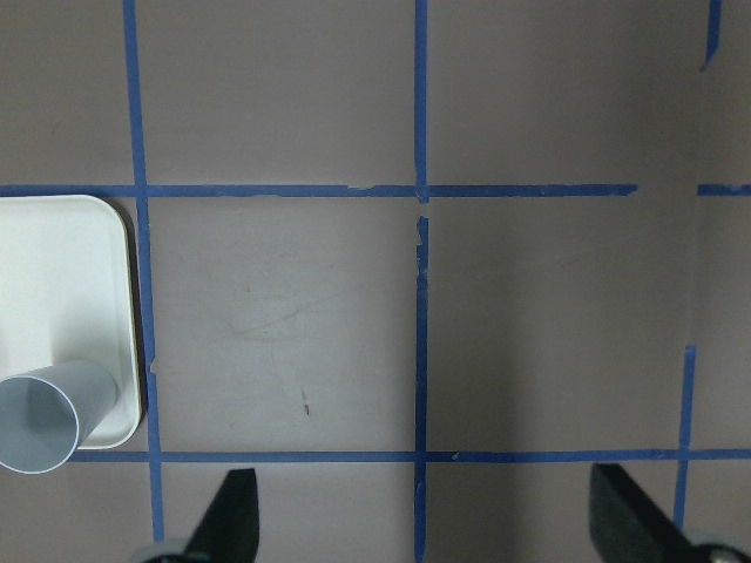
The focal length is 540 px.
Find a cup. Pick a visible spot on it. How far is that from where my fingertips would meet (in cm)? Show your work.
Where the fingertips would meet: at (420, 478), depth ~ 16.0 cm
Cup: at (53, 405), depth ~ 46.8 cm
Forward = object depth - fingertip depth = 46.8 - 16.0 = 30.8 cm
Right of the fingertips ~ -29.3 cm
Down from the fingertips ~ 4.7 cm
Total distance = sqrt(forward**2 + right**2 + down**2) = sqrt(30.8**2 + (-29.3)**2 + 4.7**2) = 42.8 cm
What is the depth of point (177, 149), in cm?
46.2
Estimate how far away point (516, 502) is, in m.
0.503
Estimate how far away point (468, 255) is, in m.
0.475
